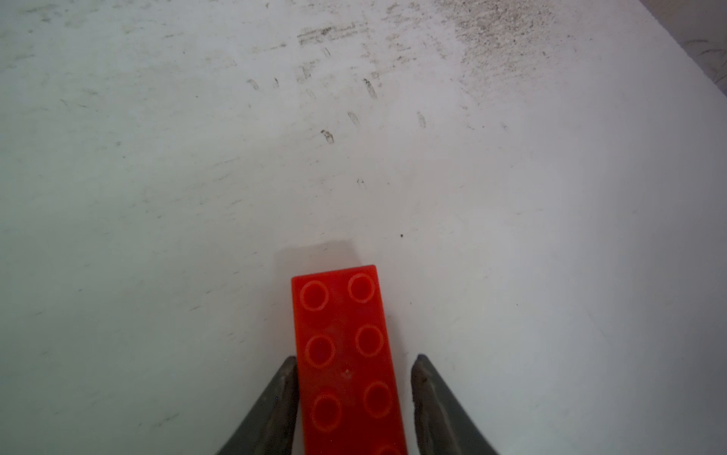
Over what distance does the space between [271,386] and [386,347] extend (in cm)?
3.7

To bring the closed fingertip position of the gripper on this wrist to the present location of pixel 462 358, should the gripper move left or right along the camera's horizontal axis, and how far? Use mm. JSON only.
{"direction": "right", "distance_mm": 44}

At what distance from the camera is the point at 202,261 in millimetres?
106

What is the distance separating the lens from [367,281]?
0.091 metres

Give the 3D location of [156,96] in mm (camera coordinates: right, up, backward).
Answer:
(-99, 58, -125)

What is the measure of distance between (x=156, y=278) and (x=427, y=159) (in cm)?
13.2

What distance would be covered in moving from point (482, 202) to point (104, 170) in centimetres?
17.7

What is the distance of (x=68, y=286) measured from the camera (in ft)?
0.316

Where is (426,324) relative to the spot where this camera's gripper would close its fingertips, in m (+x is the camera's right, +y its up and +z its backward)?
(0.029, 0.010, -0.015)

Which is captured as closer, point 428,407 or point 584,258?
point 428,407

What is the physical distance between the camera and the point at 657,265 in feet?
0.445

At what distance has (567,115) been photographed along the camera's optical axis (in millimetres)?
160

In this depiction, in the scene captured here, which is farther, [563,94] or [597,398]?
[563,94]

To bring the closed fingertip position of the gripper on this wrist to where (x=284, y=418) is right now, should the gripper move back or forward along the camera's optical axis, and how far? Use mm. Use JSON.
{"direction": "back", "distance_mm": 21}

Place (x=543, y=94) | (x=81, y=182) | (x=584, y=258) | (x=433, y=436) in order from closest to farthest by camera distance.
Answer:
(x=433, y=436) < (x=81, y=182) < (x=584, y=258) < (x=543, y=94)

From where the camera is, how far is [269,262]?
4.29 inches

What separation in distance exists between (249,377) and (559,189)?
17.5cm

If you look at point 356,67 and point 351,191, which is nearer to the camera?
point 351,191

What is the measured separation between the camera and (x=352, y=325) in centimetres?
8.7

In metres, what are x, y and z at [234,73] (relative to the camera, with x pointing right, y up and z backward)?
(-0.066, 0.075, -0.135)

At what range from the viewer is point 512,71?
16.5 cm

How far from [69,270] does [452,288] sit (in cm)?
15.6

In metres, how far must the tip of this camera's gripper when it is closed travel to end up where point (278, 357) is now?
0.032

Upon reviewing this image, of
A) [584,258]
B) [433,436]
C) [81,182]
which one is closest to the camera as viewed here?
[433,436]

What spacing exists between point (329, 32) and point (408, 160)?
3.55 inches

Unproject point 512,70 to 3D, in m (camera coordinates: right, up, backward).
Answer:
(0.100, 0.093, -0.165)

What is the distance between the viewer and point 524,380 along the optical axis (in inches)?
4.30
